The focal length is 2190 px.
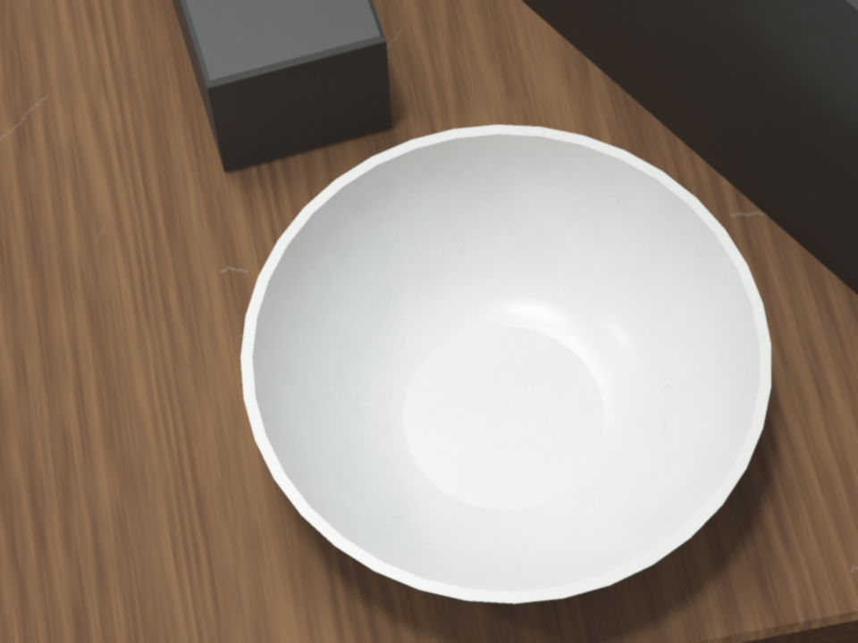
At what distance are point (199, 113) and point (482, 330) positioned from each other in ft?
0.382

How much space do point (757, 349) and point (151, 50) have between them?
22.3 centimetres

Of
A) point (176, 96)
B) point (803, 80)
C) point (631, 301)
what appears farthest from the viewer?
point (176, 96)

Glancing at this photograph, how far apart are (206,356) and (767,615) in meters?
0.177

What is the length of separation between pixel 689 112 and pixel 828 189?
0.056 meters

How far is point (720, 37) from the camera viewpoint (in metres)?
0.611

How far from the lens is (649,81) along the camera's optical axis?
66.3 centimetres

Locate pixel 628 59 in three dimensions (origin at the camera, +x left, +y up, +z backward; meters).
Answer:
(-0.060, 0.079, -0.664)

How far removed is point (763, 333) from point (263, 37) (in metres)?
0.167

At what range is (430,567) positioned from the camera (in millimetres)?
587

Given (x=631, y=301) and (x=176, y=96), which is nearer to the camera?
(x=631, y=301)

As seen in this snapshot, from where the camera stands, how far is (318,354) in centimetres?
62.0

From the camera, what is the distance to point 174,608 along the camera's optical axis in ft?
1.992

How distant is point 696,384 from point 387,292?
9.3 cm

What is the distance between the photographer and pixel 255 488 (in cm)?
62.3

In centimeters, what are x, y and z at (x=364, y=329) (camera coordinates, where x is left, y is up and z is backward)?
(1.9, -0.2, -63.2)

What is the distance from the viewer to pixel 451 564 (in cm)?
59.3

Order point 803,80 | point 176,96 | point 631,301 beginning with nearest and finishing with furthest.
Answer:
point 803,80 → point 631,301 → point 176,96

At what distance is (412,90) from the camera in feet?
2.236

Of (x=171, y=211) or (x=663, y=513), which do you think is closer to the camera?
(x=663, y=513)

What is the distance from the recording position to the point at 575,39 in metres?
0.684

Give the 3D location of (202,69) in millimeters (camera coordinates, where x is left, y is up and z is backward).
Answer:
(65, 72, -628)

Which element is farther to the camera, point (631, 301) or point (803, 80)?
point (631, 301)
